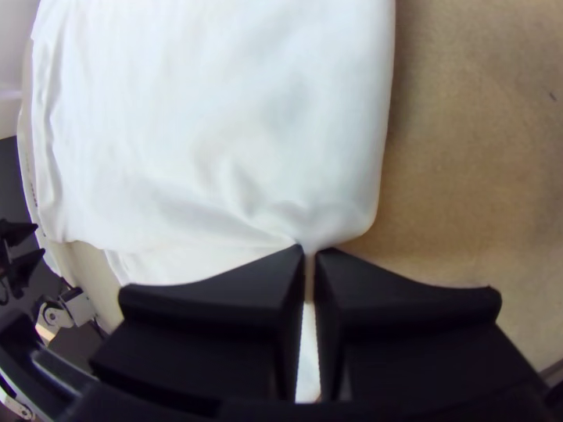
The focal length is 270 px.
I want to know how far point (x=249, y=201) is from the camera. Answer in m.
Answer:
0.115
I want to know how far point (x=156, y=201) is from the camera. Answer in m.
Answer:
0.147
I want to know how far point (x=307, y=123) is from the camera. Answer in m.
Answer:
0.093
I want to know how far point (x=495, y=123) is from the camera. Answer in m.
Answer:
0.065
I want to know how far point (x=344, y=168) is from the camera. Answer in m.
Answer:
0.092
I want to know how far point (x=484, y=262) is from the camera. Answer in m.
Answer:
0.083
